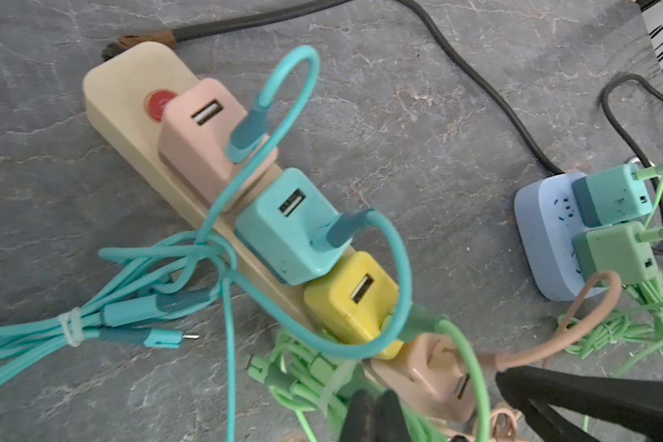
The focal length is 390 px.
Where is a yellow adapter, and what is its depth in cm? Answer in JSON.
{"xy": [350, 298], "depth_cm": 15.9}
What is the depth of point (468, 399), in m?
0.17
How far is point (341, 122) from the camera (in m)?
0.28
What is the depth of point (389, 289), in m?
0.17
